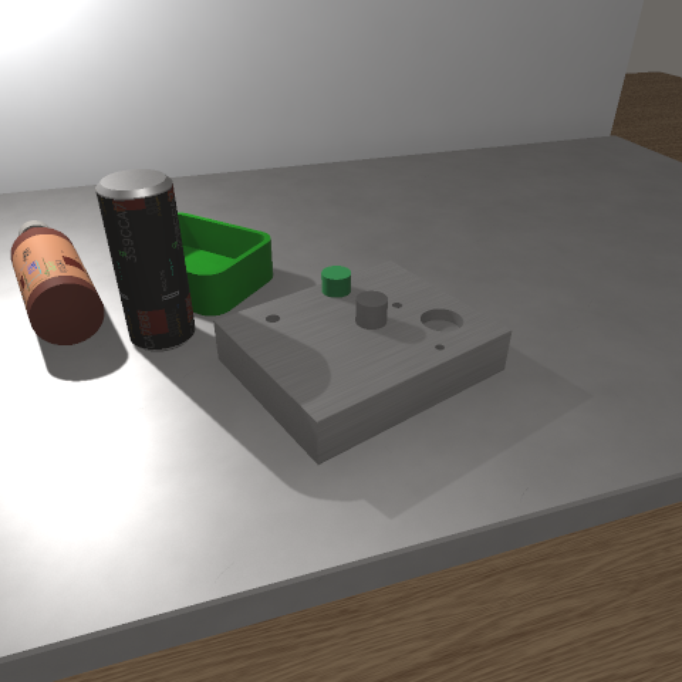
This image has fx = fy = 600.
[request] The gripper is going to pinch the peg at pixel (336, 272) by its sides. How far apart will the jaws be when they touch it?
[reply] 0.9 inches
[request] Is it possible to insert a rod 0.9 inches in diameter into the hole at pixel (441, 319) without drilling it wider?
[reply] yep
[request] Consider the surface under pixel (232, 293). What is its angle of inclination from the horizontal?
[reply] 90°
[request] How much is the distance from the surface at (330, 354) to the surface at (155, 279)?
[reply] 5.6 inches
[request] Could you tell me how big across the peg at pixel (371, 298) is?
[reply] 0.9 inches
